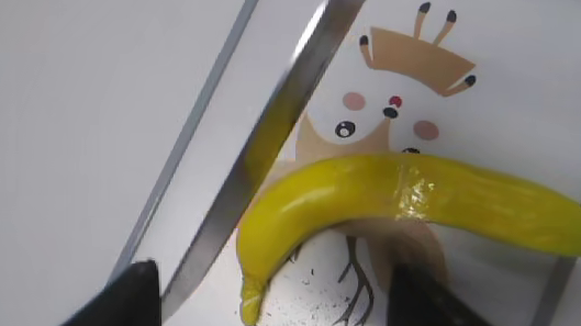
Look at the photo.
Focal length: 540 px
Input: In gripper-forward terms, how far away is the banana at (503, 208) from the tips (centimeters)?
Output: 13 cm along the approach axis.
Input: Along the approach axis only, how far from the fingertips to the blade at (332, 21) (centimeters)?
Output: 23 cm more.
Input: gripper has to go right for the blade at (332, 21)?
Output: yes
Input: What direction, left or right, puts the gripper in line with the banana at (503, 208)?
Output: For the banana at (503, 208), it's right.
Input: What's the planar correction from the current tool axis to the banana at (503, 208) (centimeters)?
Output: Move 11 cm to the right and 4 cm down.
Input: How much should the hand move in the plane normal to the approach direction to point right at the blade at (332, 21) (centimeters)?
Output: The in-plane displacement from the gripper axis to the blade at (332, 21) amounts to 4 cm to the right and 4 cm up.
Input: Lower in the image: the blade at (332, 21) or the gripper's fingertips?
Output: The gripper's fingertips are lower in the image.
